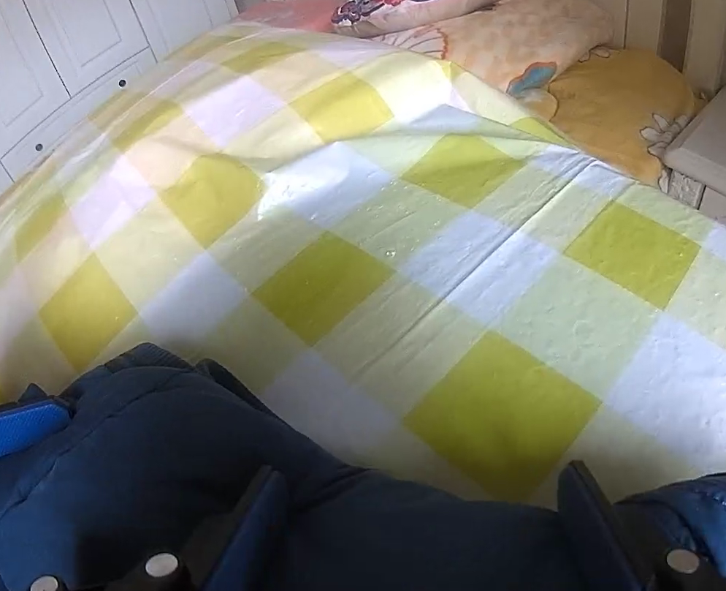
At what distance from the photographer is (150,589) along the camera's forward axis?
62 mm

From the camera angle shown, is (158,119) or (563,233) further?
(158,119)

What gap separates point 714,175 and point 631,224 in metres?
0.384

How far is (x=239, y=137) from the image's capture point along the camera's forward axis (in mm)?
302

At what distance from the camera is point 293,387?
0.637 feet

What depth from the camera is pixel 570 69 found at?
64.9cm

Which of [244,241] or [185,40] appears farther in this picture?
[185,40]

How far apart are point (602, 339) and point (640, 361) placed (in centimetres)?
1.9

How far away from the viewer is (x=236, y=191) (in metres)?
0.285

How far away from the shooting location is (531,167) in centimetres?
25.2

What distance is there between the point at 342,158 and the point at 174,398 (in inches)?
7.97

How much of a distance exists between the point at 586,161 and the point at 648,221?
63 mm

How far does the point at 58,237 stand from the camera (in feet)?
0.902

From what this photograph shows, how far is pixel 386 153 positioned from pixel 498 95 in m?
0.117

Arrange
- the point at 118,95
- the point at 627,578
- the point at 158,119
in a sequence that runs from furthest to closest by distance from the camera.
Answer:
the point at 118,95 > the point at 158,119 > the point at 627,578

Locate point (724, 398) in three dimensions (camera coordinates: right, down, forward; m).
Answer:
(0.144, 0.036, 0.135)

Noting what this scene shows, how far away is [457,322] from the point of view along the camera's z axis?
19.3cm

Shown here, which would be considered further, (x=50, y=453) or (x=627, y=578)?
(x=50, y=453)

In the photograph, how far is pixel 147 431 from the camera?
12.7cm

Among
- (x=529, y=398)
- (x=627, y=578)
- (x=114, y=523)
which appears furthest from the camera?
(x=529, y=398)

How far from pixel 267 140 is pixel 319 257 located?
0.115 meters

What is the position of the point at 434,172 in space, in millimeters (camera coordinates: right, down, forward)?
(42, -76, 268)

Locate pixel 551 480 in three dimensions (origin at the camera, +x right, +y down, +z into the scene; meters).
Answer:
(0.065, 0.064, 0.140)
